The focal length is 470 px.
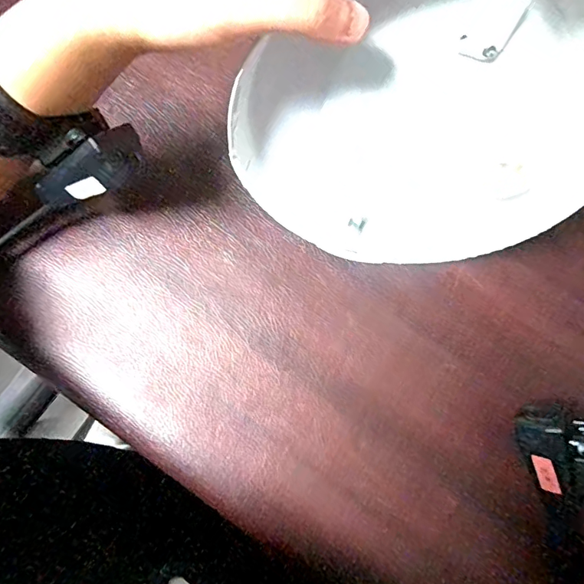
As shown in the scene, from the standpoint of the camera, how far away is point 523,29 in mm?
217

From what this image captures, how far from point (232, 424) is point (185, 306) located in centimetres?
9.2

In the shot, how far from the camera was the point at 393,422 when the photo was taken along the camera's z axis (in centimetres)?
33.8

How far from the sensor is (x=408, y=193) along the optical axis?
0.323 meters

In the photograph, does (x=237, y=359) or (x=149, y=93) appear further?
(x=149, y=93)

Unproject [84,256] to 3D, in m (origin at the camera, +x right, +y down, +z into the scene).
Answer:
(-0.156, -0.026, 0.347)

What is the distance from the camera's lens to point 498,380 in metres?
0.336

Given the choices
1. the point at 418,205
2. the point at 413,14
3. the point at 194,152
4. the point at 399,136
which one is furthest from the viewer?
the point at 194,152

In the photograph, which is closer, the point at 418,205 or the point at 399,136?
the point at 399,136

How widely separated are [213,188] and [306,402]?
0.178 metres

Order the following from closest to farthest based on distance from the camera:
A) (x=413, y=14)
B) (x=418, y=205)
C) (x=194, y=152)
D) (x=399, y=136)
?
(x=413, y=14) < (x=399, y=136) < (x=418, y=205) < (x=194, y=152)

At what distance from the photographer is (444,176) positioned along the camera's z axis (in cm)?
30.5

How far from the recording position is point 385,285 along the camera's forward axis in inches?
13.80

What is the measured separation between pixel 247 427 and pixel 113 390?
3.88 inches

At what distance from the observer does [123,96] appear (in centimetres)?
37.3

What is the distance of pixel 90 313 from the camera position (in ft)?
1.123

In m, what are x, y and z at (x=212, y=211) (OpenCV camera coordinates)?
(-0.062, -0.062, 0.358)

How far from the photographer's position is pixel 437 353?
0.345 meters

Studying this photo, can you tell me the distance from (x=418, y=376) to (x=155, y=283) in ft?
0.679

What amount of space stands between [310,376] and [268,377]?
3.0cm

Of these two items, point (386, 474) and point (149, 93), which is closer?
point (386, 474)

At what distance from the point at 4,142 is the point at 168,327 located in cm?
15.5

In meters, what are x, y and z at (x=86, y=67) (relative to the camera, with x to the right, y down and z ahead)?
(-0.096, -0.104, 0.213)
